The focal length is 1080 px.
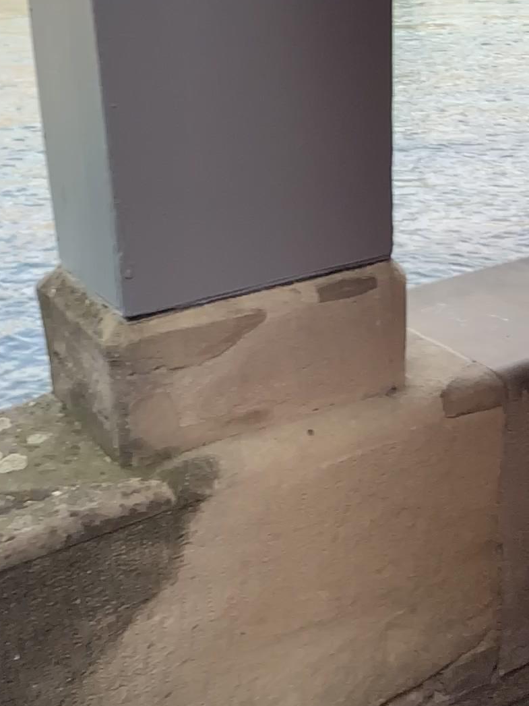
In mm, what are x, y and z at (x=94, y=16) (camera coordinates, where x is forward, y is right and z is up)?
(1343, -218, 429)

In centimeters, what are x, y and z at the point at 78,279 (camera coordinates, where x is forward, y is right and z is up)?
(158, -27, 11)

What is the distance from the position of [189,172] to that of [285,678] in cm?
84

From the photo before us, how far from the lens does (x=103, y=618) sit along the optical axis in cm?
157

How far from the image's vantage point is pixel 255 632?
5.65 ft

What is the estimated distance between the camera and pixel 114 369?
5.10 feet

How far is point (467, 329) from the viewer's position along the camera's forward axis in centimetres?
194

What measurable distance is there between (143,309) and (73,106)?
0.99 feet

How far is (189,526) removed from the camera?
62.8 inches

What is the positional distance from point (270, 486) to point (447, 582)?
1.42 ft

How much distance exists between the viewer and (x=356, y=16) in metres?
1.52

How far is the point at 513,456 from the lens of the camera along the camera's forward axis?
1.86 meters

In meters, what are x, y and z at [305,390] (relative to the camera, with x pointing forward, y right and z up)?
(1.69, 0.06, -0.06)

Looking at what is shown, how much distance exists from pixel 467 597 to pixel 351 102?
904 millimetres

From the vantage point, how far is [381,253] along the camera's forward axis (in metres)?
1.68

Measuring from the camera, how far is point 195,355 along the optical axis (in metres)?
1.57
